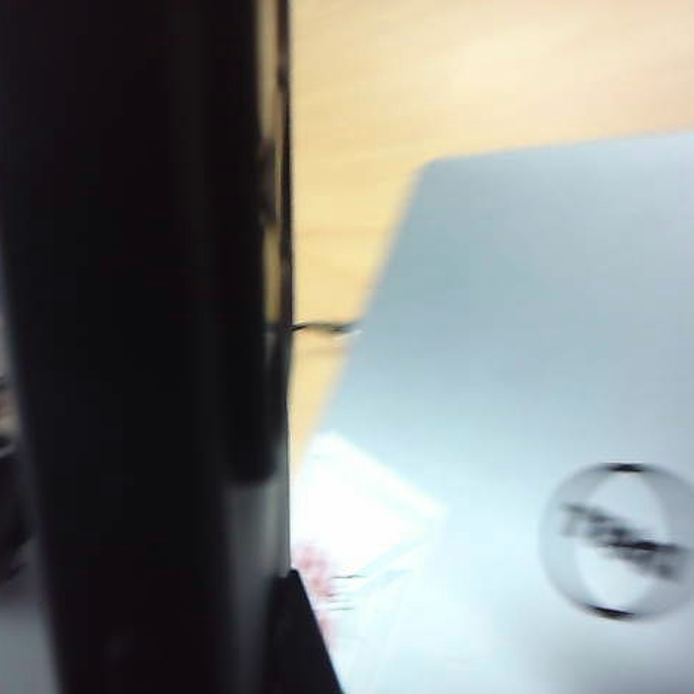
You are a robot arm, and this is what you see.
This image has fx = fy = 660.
In the left-right direction, the silver laptop is displaced from the claw by 7 cm to the right.
The along-axis distance from the fingertips to the silver laptop works out to 8 cm.
